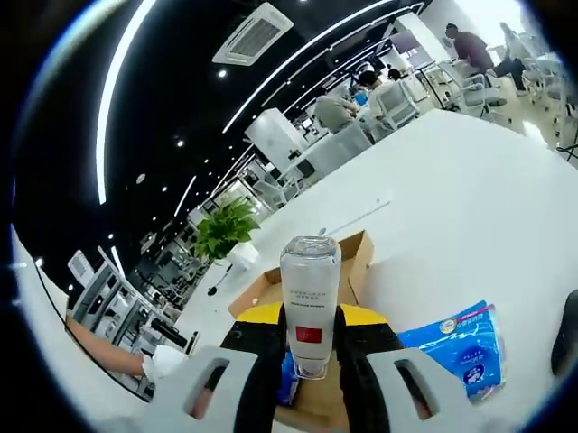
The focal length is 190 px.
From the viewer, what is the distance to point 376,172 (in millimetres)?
677

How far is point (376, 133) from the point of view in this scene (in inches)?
95.91

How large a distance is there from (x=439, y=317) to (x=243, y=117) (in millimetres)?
5606

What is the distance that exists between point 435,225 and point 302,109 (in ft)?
20.62

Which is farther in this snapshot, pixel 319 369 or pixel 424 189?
pixel 424 189

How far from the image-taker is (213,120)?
3.53m

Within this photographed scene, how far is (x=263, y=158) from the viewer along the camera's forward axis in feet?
19.38

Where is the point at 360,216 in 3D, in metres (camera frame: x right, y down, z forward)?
(0.165, -0.012, 0.536)

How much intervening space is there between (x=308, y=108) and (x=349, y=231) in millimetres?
6038

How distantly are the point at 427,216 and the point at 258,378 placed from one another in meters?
0.41

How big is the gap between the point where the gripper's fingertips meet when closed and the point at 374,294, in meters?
0.23

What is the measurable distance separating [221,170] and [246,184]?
1.02 meters

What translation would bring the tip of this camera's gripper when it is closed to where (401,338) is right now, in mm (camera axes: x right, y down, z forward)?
(94, 71, 29)

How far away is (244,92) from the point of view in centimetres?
339.1

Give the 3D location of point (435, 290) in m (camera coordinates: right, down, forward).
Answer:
(0.197, 0.103, 0.221)

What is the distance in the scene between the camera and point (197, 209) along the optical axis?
5666 mm

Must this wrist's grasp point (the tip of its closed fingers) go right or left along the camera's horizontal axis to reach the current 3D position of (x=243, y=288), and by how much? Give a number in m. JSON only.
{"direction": "left", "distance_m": 0.272}

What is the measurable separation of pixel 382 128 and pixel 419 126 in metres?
1.91

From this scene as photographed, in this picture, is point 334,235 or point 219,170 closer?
point 334,235

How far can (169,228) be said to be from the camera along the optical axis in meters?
5.12

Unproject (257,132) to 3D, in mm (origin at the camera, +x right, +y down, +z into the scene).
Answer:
(-1392, -2715, 5242)

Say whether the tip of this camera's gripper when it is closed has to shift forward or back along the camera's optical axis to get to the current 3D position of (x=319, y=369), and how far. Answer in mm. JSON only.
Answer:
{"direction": "back", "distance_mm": 21}

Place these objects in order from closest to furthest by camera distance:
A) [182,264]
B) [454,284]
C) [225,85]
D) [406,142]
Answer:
[454,284] → [406,142] → [225,85] → [182,264]

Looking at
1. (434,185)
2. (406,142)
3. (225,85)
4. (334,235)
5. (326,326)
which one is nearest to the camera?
(326,326)

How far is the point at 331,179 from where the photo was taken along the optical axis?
1.02 m

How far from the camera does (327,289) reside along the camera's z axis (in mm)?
89
